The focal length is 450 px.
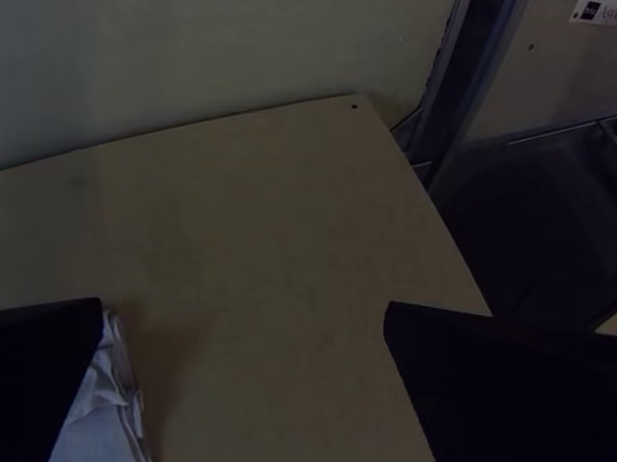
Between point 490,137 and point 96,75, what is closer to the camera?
point 96,75

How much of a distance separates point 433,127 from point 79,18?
471 millimetres

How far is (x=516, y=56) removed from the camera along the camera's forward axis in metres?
0.53

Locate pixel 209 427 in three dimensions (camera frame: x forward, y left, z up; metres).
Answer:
(0.288, 0.065, -0.139)

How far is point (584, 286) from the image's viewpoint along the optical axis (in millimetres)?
1440

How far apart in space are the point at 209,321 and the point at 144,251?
8.2cm

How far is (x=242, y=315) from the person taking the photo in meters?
0.34

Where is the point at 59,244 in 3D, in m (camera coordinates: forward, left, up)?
(0.341, 0.210, -0.015)

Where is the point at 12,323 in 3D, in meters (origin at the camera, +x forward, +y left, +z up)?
(0.064, 0.050, -0.017)

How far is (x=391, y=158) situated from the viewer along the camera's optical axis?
0.43m

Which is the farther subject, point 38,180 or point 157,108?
point 157,108

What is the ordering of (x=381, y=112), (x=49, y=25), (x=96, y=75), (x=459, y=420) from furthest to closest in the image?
(x=381, y=112)
(x=96, y=75)
(x=49, y=25)
(x=459, y=420)

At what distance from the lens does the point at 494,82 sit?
559mm

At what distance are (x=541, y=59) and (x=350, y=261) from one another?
44.3 cm

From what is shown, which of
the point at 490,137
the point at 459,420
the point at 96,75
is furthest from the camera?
the point at 490,137

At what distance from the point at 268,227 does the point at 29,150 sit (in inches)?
10.18

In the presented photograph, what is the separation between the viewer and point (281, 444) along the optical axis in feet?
0.95

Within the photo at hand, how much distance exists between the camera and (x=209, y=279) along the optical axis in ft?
1.14

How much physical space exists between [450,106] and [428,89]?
6.3 centimetres

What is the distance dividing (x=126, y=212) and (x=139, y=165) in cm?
5.3

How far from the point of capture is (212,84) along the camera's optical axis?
0.41 meters

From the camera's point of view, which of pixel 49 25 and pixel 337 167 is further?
pixel 337 167

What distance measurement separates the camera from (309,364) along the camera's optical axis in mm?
322
